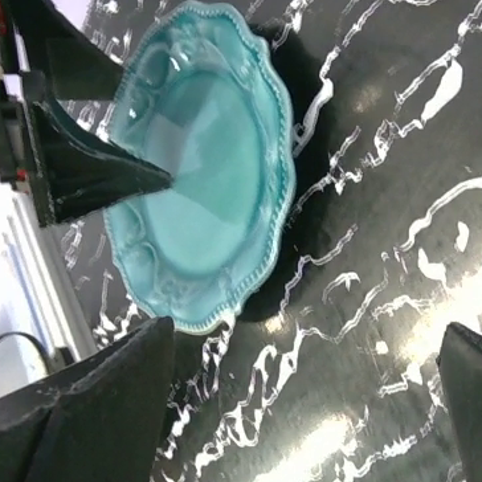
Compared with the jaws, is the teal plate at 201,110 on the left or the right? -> Left.
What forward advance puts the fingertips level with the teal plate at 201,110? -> ~21.0 cm.
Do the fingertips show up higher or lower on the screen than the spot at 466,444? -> Higher.
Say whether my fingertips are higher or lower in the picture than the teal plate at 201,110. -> Lower.
